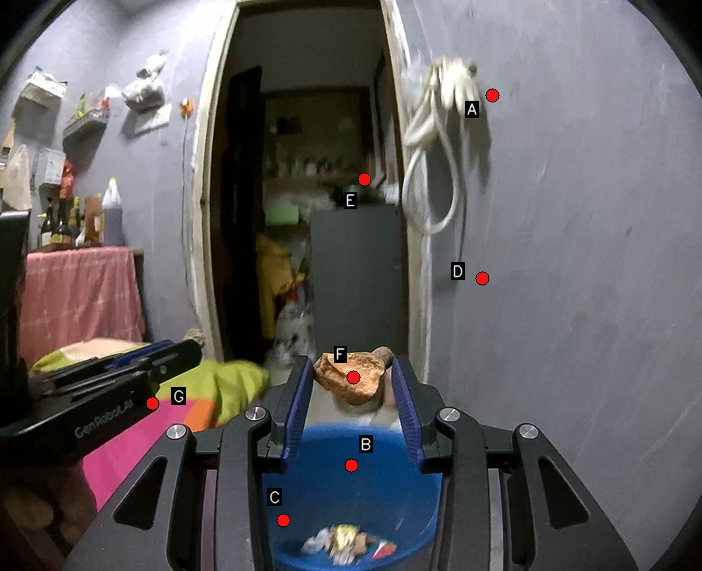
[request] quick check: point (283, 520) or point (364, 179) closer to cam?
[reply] Point (283, 520)
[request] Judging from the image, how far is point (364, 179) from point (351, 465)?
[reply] ~198.7 cm
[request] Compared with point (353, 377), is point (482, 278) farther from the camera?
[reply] Yes
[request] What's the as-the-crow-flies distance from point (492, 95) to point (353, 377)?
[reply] ~71.6 cm
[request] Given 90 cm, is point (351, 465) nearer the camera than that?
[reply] Yes
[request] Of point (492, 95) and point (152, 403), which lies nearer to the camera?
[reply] Point (152, 403)
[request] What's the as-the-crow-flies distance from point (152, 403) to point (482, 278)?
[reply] ~74.0 cm
